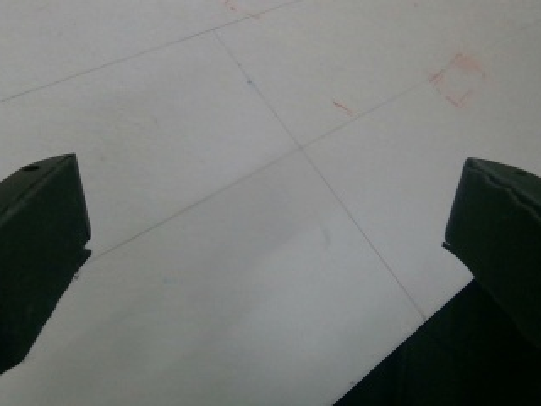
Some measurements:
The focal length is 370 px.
### What's the distance from my viewpoint to the table at (225, 170) in centimetres? Number only.
18.7

### Give me the depth of point (44, 137). Give it in centimetres. Number only.
16.8

### Tell me the distance from the camera to point (174, 163). Give it in centimetres. Number only.
18.2

### The table at (225, 170) is how far from point (44, 137) in centimetres? Number only.
8.8

